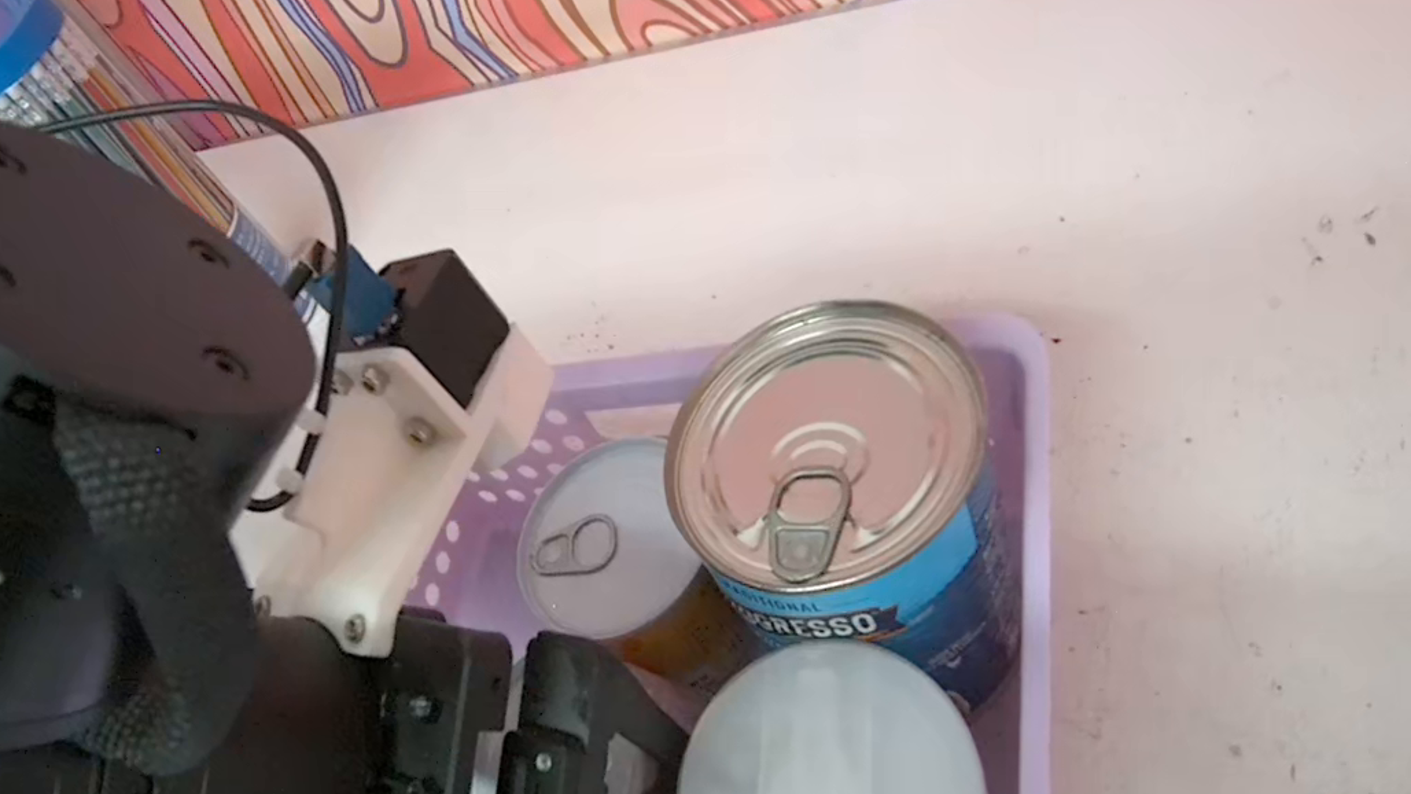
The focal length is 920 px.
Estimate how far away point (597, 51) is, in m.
0.633
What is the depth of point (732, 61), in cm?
54.9
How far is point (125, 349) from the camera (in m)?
0.117
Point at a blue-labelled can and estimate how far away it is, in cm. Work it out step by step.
Position in the image: (824, 458)
Opposite edges: (689, 541), (995, 490)
Size in the image = sqrt((995 - 689)^2 + (541 - 490)^2) = 310 px
Physical size ≈ 7.9 cm
Distance from the camera = focal length * physical size / size in the image = 920 * 7.9 / 310 = 23.4 cm
